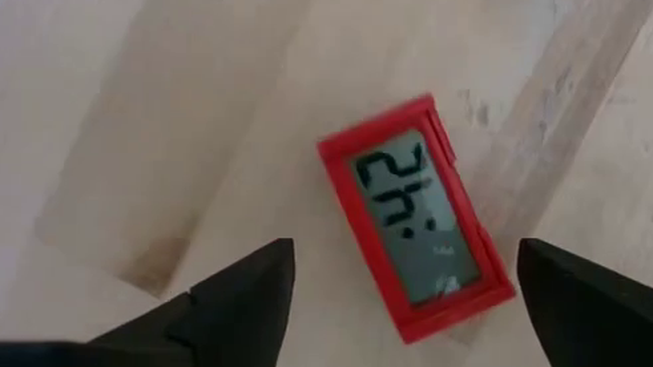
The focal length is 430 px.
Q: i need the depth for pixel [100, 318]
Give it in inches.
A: Its depth is about 5.5 inches.
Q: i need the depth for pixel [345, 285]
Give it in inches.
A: Its depth is about 5.2 inches.
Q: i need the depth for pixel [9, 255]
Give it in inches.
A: Its depth is about 5.6 inches.
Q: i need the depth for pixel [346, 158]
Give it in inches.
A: Its depth is about 4.6 inches.
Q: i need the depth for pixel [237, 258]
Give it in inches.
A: Its depth is about 5.3 inches.
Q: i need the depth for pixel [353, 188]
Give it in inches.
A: Its depth is about 4.6 inches.
